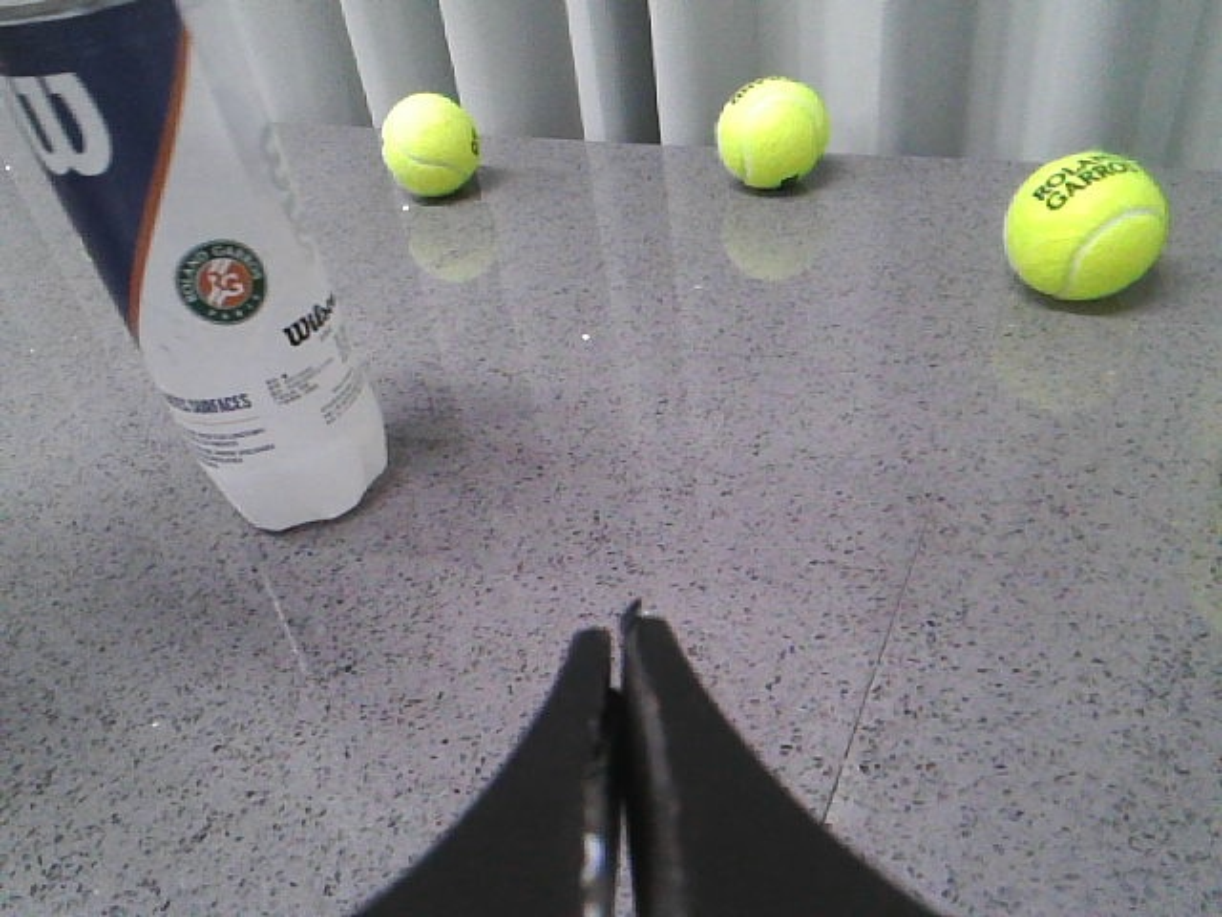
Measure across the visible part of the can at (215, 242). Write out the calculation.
Actual size: about 6.5 cm
Opposite edges: (105, 286), (293, 212)
Size in pixels = sqrt((293 - 105)^2 + (286 - 212)^2) = 202 px
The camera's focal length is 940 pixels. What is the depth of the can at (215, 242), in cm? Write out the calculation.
Distance = focal length * actual size / size in pixels = 940 * 6.5 / 202 = 30.2 cm
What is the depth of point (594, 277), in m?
0.535
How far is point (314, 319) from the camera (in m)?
0.344
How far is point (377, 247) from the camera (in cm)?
60.7
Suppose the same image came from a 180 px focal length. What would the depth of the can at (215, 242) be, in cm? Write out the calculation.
Distance = focal length * actual size / size in pixels = 180 * 6.5 / 202 = 5.8 cm
